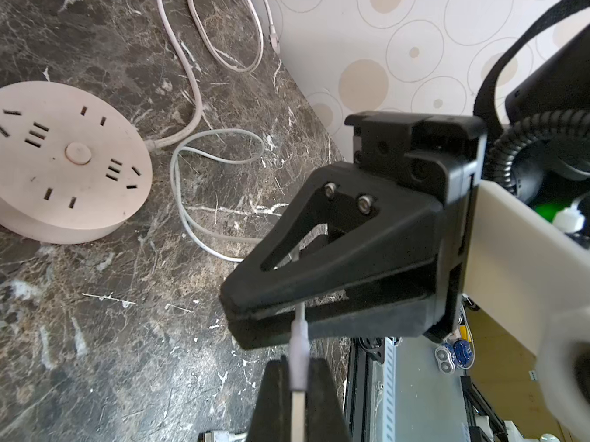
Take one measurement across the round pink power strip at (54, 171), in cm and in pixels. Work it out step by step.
Physical span ≈ 10.1 cm
Opposite edges: (32, 238), (82, 90)
Span in the image = √((82 − 32)² + (238 − 90)²) = 156 px
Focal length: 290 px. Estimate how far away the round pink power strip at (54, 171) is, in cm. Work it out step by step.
Distance = focal length × physical span / span in the image = 290 × 10.1 / 156 = 18.8 cm
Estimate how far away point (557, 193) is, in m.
0.161
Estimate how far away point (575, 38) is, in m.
0.135
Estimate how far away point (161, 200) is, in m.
0.266
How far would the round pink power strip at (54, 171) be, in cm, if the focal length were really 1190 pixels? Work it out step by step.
Distance = focal length × physical span / span in the image = 1190 × 10.1 / 156 = 77.0 cm
